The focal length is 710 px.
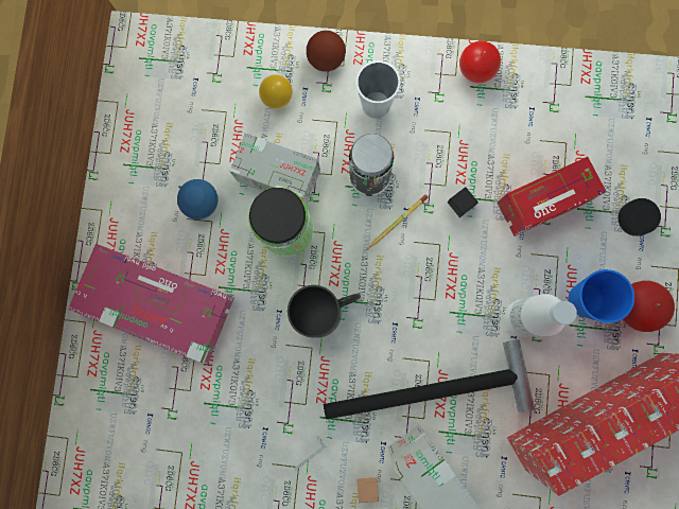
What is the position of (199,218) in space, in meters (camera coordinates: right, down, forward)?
(-0.229, -0.058, 1.151)

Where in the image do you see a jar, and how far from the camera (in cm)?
(281,222), 103.2 cm

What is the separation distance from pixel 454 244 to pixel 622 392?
13.24 inches

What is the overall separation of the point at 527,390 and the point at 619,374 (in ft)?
0.503

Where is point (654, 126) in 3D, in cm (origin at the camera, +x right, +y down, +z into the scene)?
(51.9, -21.1, 118.5)

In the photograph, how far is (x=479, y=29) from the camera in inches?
85.13

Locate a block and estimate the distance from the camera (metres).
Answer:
[367,490], 1.096 metres

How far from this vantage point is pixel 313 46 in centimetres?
115.4

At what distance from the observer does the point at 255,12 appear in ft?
7.177

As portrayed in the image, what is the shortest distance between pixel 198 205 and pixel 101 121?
10.06 inches

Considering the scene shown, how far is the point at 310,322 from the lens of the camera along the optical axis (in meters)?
1.156

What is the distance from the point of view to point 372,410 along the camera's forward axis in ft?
3.700

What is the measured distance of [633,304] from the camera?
1088mm

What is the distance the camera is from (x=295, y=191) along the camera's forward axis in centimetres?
111.0

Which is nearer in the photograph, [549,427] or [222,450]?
[549,427]

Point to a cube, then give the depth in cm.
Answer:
(463, 202), 114.5 cm

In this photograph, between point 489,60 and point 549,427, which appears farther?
point 489,60

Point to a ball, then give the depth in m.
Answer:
(326, 51), 1.149 m

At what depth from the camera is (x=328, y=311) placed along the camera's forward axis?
115.8 centimetres

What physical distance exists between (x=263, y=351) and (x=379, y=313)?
0.655ft
